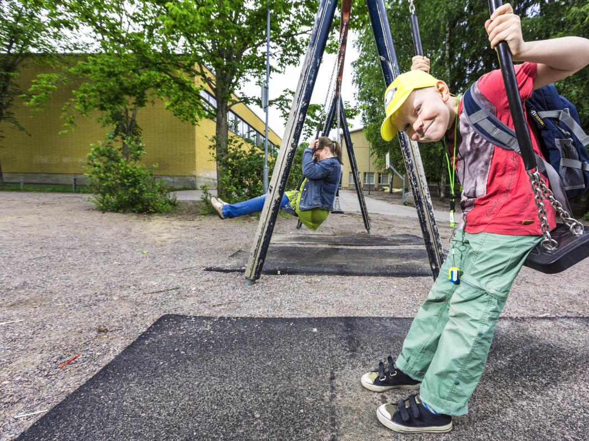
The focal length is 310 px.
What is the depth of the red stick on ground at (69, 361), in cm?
172.2
